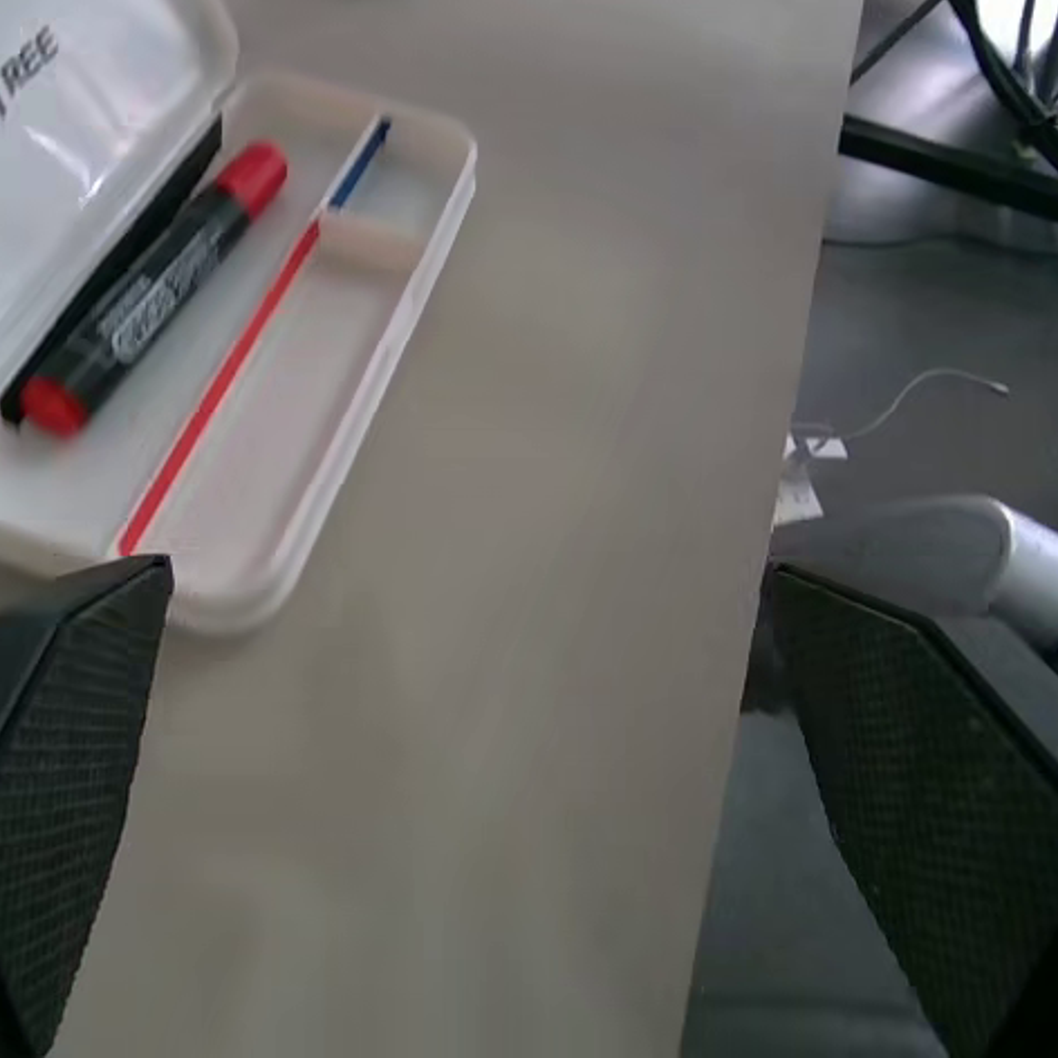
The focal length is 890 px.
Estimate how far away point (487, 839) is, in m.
0.194
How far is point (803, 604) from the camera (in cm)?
9.8
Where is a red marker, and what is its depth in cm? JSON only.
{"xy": [79, 375], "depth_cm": 22.0}
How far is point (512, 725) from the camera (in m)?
0.208
